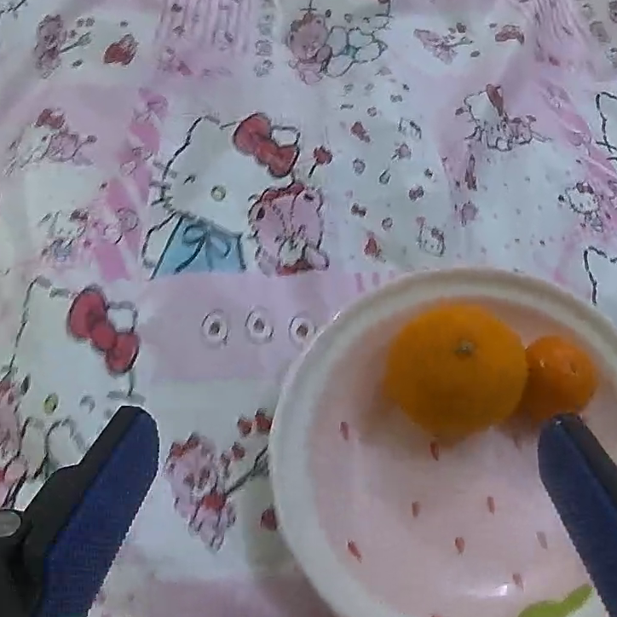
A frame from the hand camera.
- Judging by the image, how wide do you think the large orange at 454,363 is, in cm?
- roughly 6.4 cm
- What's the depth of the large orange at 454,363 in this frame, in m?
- Approximately 0.214 m.
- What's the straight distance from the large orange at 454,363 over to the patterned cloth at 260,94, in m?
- About 0.250 m, straight-line.
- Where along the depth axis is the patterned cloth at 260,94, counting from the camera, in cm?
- Around 36.3 cm.
